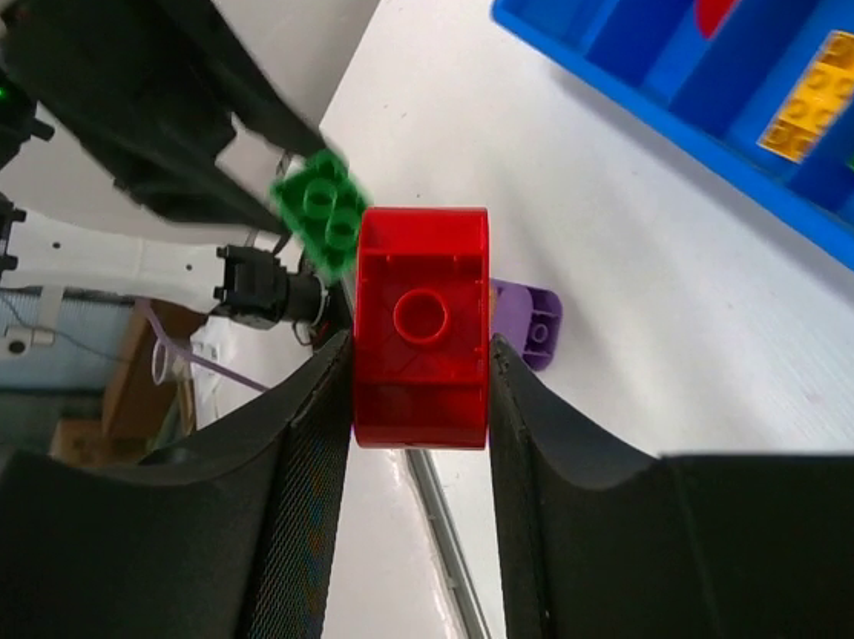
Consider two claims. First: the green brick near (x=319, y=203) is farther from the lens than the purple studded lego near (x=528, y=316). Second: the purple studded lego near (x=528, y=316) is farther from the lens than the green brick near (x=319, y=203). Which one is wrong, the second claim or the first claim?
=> the first claim
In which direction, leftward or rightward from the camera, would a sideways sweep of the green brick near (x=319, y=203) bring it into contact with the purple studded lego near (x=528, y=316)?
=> rightward
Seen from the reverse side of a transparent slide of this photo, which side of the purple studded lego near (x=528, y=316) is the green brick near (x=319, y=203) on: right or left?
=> right
